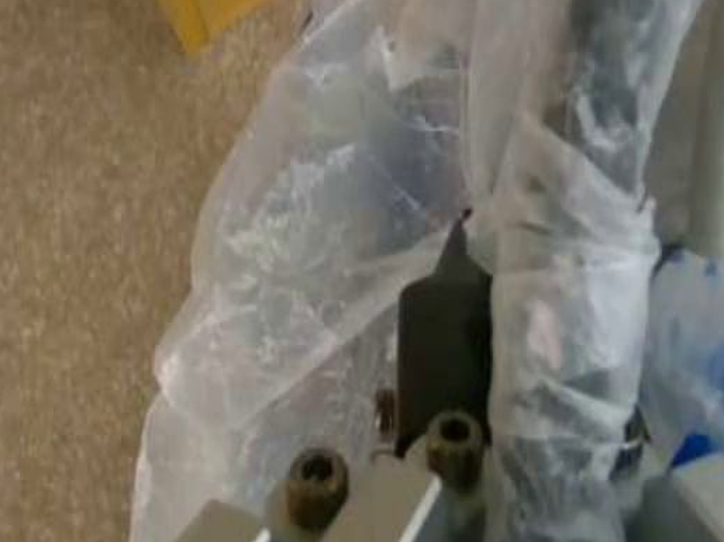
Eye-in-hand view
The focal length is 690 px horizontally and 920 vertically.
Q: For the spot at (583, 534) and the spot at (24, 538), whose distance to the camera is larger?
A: spot at (24, 538)
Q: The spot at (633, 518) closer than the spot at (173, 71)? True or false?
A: True
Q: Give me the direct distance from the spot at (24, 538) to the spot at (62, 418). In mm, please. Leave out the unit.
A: 46
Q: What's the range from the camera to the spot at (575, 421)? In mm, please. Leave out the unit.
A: 91
